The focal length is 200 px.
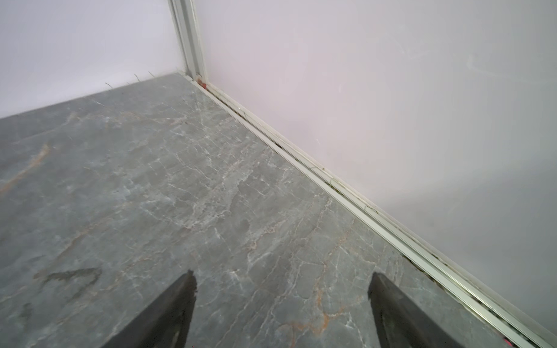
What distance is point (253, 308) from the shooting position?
166 millimetres

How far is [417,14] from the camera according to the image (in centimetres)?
17.1

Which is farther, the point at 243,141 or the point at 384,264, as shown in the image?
the point at 243,141

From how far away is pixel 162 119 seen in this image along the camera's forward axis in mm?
315

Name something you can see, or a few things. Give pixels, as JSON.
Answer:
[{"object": "side rail", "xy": [365, 220]}]

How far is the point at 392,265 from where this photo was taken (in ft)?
0.636

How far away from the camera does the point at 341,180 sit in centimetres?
31.3

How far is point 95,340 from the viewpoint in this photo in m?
0.149

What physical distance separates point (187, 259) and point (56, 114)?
1.026 feet

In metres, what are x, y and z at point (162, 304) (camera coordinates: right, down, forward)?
(-0.045, 0.047, 0.080)

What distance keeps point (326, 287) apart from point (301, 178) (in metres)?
0.117

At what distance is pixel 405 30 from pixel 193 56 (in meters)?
0.410

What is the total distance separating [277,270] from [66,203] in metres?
0.226

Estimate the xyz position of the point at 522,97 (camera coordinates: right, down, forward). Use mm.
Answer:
(186, -55, 149)

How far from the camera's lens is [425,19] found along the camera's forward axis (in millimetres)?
169

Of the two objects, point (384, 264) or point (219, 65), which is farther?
point (219, 65)

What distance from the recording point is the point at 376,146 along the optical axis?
250mm

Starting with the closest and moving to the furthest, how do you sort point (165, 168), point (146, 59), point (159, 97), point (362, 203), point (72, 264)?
point (72, 264) → point (165, 168) → point (362, 203) → point (159, 97) → point (146, 59)
